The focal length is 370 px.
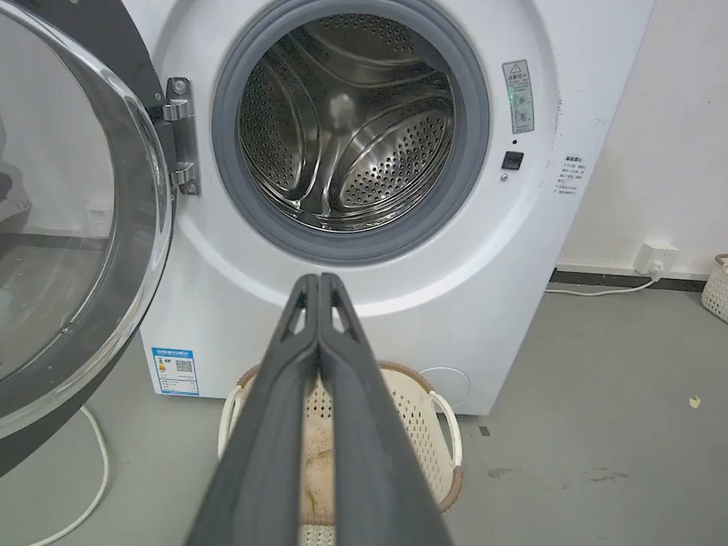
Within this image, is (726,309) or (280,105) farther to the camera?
(726,309)

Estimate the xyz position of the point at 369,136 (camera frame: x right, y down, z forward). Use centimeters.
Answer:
(1.1, -29.3, 79.0)

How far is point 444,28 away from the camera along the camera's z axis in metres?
0.391

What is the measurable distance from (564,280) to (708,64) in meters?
0.637

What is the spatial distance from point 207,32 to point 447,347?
1.748 ft

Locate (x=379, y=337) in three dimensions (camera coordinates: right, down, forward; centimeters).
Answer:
(2.3, 9.9, 57.9)

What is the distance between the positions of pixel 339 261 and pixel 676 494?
0.685 metres

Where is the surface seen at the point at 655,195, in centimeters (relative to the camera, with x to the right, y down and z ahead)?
(81.1, -21.7, 107.3)

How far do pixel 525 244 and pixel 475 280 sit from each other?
8.1cm

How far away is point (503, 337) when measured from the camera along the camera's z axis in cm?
59.5

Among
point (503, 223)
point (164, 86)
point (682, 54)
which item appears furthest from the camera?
point (682, 54)

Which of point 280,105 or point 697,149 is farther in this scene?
point 697,149

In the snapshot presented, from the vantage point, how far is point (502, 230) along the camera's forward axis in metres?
0.513

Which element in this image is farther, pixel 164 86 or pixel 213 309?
pixel 213 309

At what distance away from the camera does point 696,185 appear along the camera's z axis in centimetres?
106.5

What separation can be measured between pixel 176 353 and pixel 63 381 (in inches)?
12.89

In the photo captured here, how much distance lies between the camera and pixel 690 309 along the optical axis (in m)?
1.151

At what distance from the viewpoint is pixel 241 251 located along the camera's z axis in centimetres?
51.4

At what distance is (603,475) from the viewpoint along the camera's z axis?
654 millimetres

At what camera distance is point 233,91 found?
408 millimetres

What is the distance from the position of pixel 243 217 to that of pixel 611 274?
114.4 cm

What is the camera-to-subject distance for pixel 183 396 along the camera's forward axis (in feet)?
2.176

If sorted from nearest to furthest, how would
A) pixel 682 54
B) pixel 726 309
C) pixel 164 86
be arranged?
1. pixel 164 86
2. pixel 682 54
3. pixel 726 309
